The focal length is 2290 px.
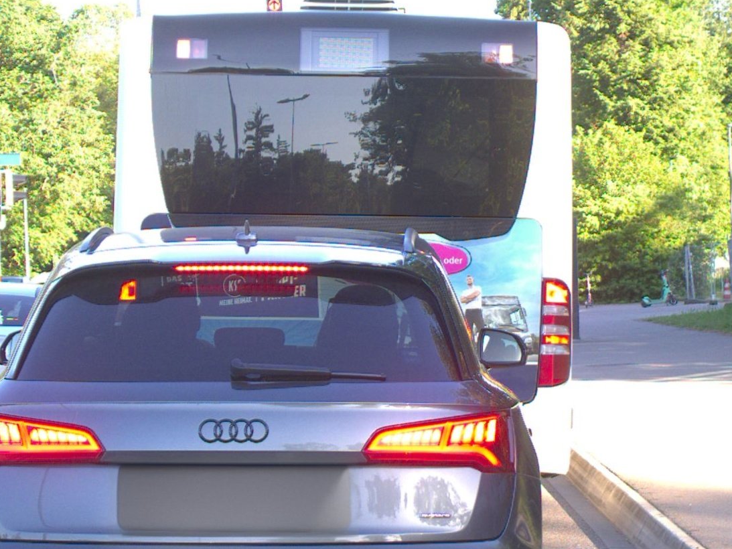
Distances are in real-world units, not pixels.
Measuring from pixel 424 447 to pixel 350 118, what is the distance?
5.90m

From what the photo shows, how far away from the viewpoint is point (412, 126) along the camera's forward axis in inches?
487

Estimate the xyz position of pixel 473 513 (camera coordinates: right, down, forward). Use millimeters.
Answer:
(309, 685, 6592)

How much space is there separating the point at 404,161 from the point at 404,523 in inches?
232

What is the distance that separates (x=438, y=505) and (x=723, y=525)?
5.61 metres

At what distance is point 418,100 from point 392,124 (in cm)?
20

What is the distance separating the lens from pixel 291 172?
12360 mm

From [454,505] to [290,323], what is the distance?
703 millimetres

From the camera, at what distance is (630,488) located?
1421cm

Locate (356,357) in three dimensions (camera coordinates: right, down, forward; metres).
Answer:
(-0.03, 0.24, 6.65)

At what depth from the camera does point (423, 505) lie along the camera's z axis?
663 cm

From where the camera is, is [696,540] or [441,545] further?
[696,540]

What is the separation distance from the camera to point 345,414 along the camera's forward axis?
6715 mm

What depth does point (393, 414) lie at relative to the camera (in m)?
6.67

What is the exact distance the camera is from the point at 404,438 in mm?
6544

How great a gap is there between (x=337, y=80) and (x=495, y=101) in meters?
0.86

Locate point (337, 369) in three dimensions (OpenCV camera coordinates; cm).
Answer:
(-8, 28, 674)

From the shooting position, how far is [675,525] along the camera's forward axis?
12174mm

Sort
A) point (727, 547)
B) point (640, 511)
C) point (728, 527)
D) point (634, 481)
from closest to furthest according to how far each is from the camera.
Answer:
point (727, 547) → point (728, 527) → point (640, 511) → point (634, 481)

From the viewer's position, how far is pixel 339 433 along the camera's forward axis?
6588 mm

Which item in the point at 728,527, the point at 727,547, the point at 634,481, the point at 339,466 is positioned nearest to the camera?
the point at 339,466
